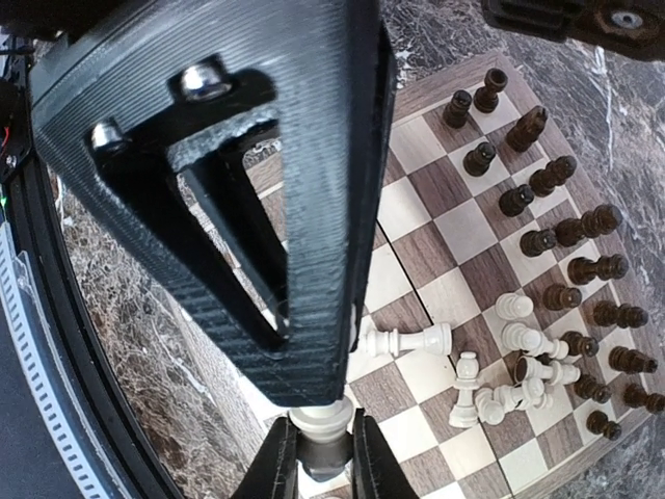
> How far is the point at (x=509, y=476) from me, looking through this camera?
Roughly 17.3 cm
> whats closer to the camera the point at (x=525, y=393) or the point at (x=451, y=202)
The point at (x=525, y=393)
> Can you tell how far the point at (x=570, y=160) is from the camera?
Roughly 15.2 cm
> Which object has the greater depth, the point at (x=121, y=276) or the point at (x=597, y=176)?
The point at (x=121, y=276)
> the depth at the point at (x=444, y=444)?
Roughly 18.3 cm
